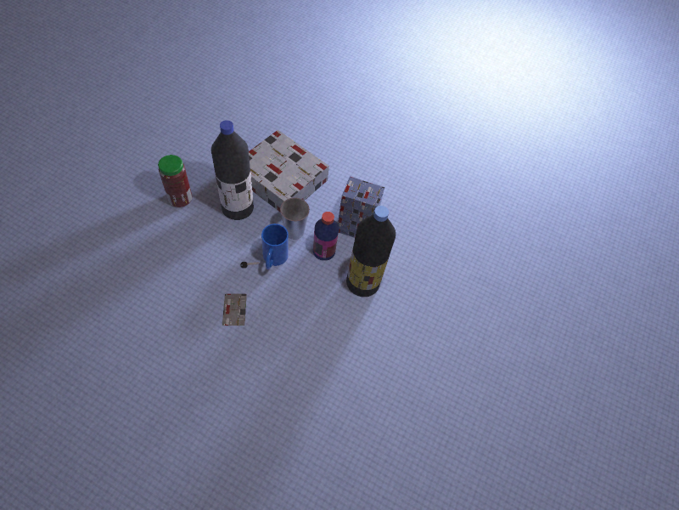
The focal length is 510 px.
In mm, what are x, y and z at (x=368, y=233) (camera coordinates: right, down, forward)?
(63, -47, 1104)

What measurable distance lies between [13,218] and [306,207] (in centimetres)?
77.1

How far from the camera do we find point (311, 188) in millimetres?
1441

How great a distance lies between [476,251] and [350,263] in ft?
1.298

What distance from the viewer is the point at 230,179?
1.256 metres

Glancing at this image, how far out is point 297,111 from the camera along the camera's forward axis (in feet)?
5.375

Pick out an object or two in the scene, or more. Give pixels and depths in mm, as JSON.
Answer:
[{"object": "bottle", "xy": [370, 252], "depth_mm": 1132}, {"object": "cup", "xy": [294, 212], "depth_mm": 1374}, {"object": "mug", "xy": [275, 252], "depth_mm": 1280}]

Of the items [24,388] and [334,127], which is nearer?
[24,388]

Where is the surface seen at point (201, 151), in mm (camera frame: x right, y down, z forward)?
(-409, -305, 1518)

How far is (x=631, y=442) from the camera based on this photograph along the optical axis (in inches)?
46.41

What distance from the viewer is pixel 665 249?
4.853ft

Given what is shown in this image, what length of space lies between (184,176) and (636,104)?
1557 millimetres

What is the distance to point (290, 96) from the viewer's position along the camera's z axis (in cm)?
167.2

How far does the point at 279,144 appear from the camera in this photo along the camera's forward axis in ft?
4.829

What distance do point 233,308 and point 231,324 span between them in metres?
0.041

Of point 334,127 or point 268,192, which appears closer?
point 268,192

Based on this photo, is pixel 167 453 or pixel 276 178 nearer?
pixel 167 453

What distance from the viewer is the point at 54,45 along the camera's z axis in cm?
170.0
